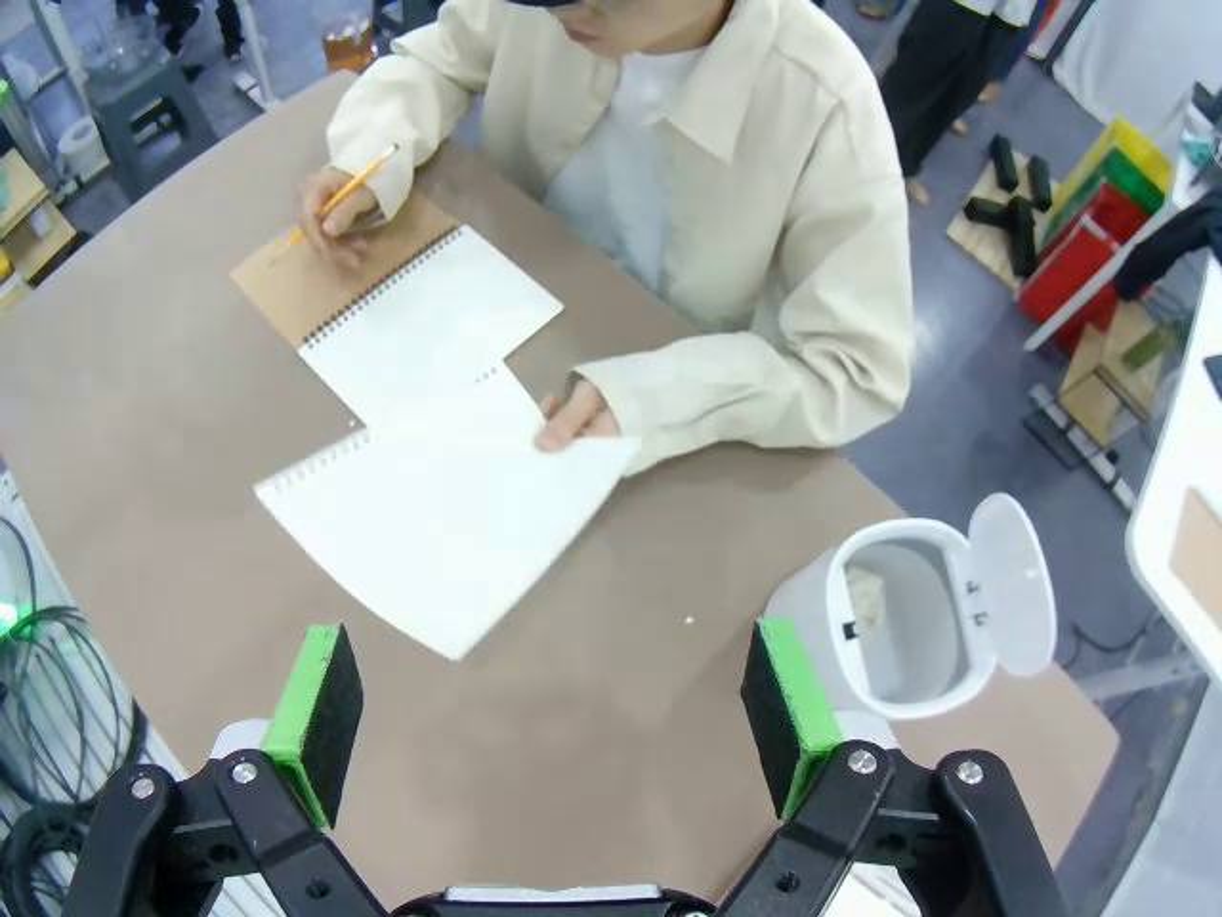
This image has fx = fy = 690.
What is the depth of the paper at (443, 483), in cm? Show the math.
Real size ≈ 22.0 cm
Opposite edges: (345, 588), (526, 396)
Size in pixels = √((526 - 345)² + (588 - 396)²) = 264 px
Distance = focal length · real size / size in pixels = 690 · 22.0 / 264 = 57.5 cm
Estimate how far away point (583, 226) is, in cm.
71.6
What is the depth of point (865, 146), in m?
0.47
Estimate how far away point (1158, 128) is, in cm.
229.8
